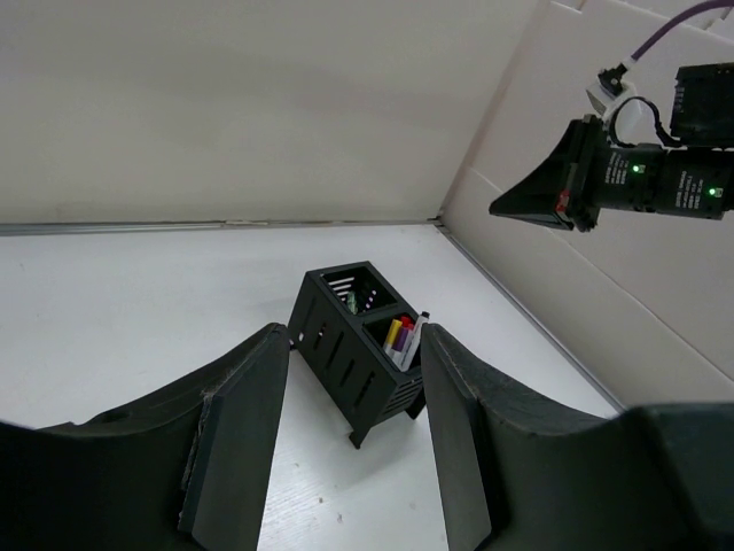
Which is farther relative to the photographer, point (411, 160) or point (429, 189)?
point (429, 189)

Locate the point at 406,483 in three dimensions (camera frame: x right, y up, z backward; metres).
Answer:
(0.043, -0.240, -0.532)

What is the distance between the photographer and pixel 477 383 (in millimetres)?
91

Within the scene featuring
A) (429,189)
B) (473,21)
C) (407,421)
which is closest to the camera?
(407,421)

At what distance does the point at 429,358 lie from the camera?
12.8cm

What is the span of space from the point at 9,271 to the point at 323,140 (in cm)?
51.6

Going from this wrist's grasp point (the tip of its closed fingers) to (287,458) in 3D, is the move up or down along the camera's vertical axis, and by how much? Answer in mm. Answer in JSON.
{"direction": "down", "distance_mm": 182}

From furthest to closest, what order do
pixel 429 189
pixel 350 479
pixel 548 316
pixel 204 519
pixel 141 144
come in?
1. pixel 429 189
2. pixel 548 316
3. pixel 141 144
4. pixel 350 479
5. pixel 204 519

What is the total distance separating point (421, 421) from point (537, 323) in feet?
1.35

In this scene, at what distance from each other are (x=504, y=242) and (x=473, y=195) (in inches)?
5.62

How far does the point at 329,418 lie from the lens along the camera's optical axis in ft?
1.85

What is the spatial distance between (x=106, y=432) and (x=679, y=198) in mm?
439

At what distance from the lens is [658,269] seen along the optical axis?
0.76 m

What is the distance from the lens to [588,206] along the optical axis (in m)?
0.43

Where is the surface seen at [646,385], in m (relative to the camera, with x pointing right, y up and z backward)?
(0.499, -0.186, -0.804)

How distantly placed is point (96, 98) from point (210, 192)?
22.0 centimetres

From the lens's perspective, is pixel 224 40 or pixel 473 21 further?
pixel 473 21

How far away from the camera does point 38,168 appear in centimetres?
60.4

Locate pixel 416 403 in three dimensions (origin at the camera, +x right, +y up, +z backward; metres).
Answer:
(0.062, -0.163, -0.601)

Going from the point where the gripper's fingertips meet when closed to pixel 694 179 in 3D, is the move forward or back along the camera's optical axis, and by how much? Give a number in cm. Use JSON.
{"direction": "forward", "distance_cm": 21.6}

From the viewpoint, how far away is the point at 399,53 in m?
0.78

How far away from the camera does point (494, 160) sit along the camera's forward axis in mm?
1008

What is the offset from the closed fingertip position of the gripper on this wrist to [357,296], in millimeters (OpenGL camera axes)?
(-13, -4, -481)

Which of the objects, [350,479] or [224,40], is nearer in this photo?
[350,479]

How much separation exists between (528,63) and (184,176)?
0.71m

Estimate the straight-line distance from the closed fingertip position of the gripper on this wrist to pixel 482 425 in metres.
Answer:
0.08

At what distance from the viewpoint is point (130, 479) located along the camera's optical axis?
0.06m
